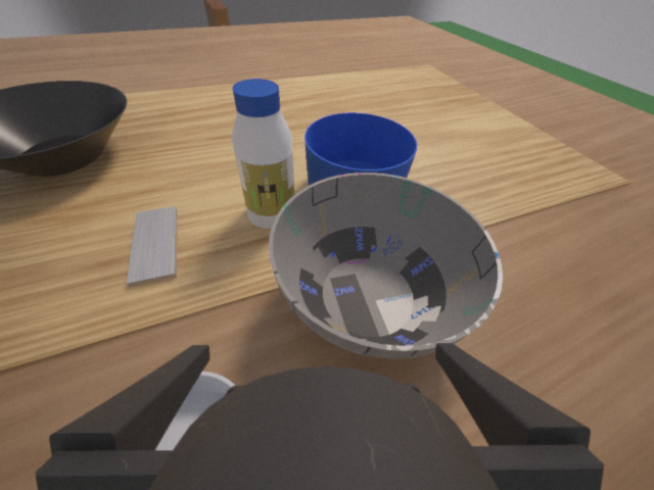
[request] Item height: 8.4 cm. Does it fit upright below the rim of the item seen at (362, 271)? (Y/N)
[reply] N
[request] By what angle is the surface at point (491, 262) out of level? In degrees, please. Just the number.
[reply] 83
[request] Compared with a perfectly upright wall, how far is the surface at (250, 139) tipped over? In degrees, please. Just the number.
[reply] 23
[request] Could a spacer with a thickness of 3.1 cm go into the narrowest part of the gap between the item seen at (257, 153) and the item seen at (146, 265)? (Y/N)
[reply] Y
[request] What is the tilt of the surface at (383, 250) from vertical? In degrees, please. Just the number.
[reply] 42
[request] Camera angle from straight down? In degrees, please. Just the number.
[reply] 41
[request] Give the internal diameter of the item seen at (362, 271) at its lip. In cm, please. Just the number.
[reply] 12.7
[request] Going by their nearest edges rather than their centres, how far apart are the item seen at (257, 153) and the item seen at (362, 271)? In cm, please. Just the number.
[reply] 3.3
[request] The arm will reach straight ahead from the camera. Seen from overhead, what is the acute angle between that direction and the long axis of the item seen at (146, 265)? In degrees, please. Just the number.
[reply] 21
